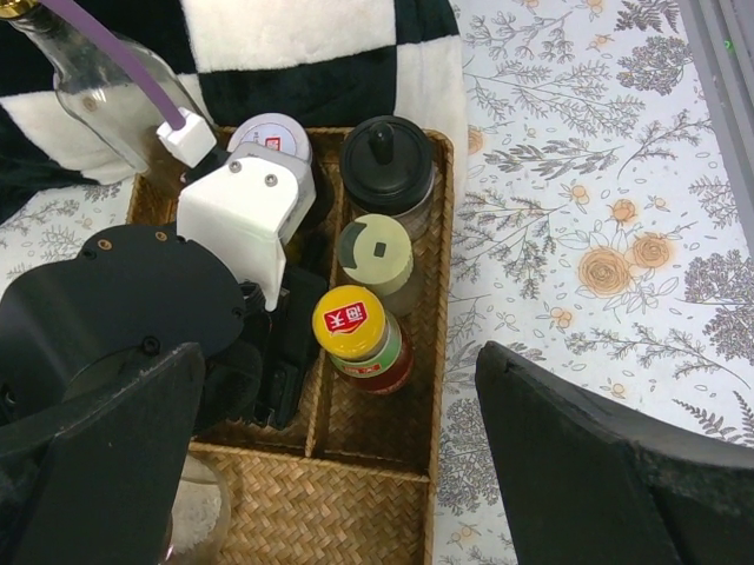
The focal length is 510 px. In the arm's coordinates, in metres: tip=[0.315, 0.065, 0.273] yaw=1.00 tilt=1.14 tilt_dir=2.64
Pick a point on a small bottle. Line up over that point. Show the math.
Small bottle: pixel (374, 252)
Going straight down, the gripper lands at: (379, 391)
Error right in the picture ~ 0.000 m
Error up in the picture ~ 0.085 m
Picture right, in the arm's axes = (cos(yaw), sin(yaw)) = (cos(1.00), sin(1.00)) = (0.540, 0.841)
Picture up, in the arm's axes = (-sin(yaw), cos(yaw)) = (-0.841, 0.540)
Move = error right * picture right + error up * picture up = 0.000 * (0.540, 0.841) + 0.085 * (-0.841, 0.540) = (-0.071, 0.046) m
Goal = tip + move = (0.315, 0.065) + (-0.071, 0.046) = (0.244, 0.111) m
Length of the move = sqrt((-0.071)**2 + 0.046**2) = 0.085 m
Lined up to begin with (within 0.02 m)? 0.085 >= 0.02, so no
